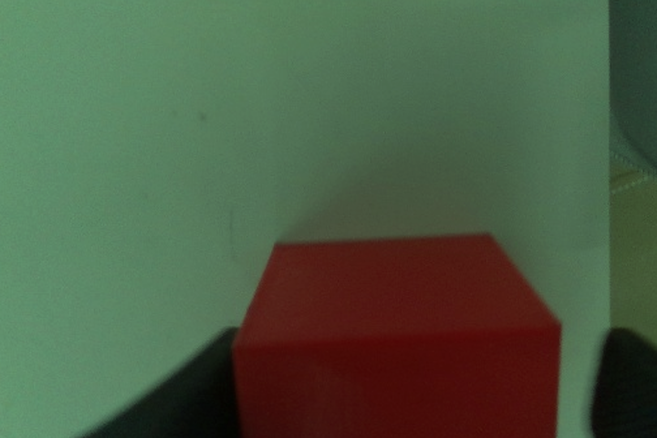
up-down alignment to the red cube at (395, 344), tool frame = up: 1.9 cm
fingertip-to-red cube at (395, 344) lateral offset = left: 0.6 cm
